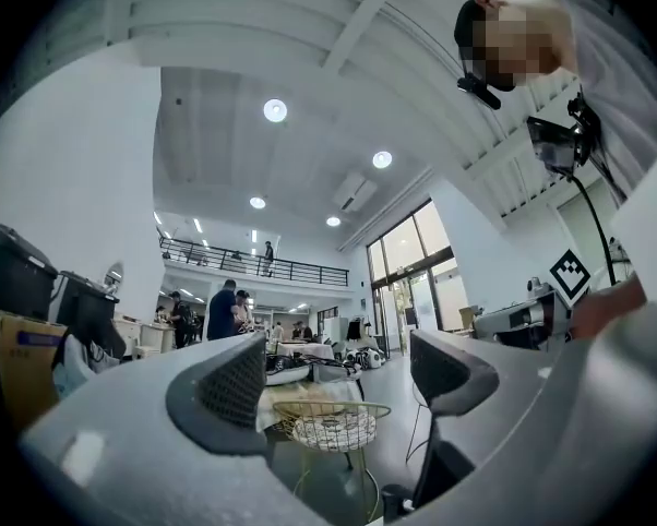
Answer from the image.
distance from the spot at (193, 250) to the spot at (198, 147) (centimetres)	357
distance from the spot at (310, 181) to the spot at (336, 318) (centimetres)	553
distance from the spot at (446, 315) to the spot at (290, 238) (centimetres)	622
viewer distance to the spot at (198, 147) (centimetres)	384
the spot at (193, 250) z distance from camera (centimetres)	518
